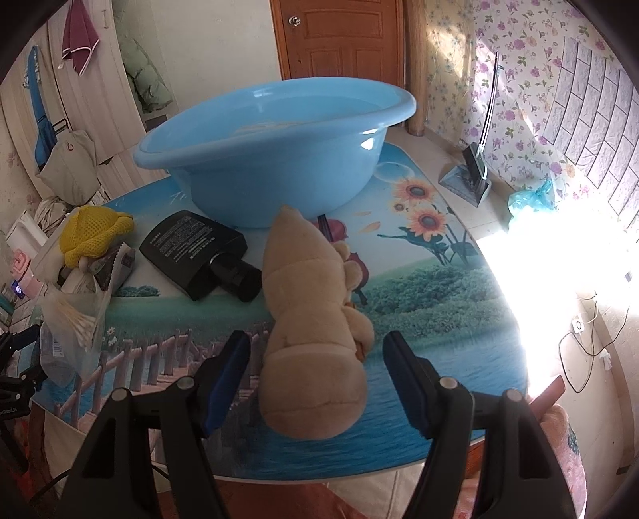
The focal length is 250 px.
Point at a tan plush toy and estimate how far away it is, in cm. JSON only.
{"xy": [314, 375], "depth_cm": 8.4}
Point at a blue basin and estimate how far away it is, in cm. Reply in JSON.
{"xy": [298, 143], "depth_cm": 10.4}
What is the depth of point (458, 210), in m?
1.005
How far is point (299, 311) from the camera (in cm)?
10.3
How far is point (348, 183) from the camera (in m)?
0.176
